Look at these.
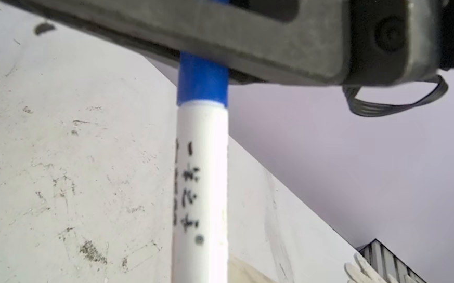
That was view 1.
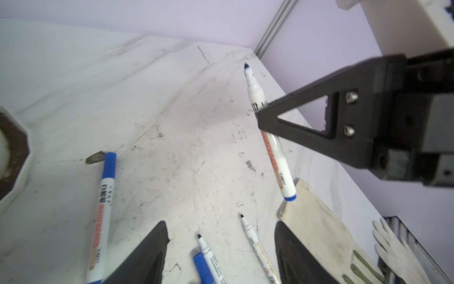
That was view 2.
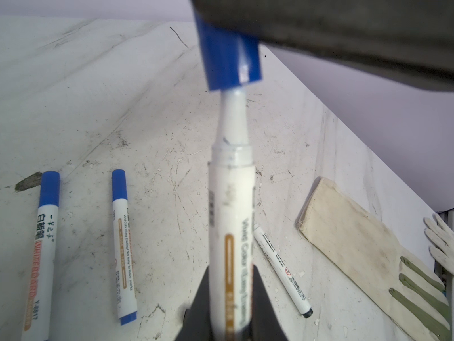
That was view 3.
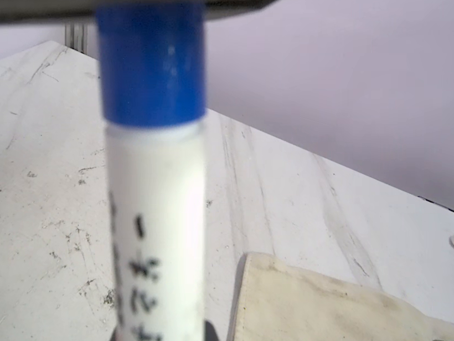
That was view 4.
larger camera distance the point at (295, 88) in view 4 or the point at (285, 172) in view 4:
the point at (295, 88) in view 4
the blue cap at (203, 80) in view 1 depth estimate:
85 mm
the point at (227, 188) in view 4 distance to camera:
464 mm
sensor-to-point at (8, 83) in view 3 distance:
236 mm
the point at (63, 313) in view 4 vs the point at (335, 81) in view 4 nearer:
the point at (63, 313) in view 4
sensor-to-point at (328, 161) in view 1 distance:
661 mm
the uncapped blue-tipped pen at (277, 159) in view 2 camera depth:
145 mm
